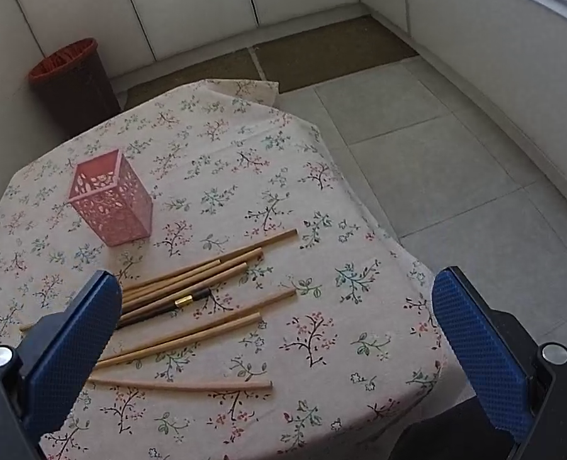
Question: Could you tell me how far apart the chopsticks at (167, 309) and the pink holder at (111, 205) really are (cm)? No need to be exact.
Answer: roughly 14 cm

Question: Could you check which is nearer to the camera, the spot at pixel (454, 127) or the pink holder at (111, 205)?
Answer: the pink holder at (111, 205)

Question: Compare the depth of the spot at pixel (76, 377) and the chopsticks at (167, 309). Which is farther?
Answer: the chopsticks at (167, 309)

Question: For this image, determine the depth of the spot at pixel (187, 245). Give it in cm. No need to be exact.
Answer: roughly 47 cm

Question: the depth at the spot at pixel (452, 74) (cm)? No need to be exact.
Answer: roughly 95 cm

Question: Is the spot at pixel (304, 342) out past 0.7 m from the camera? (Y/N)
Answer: N

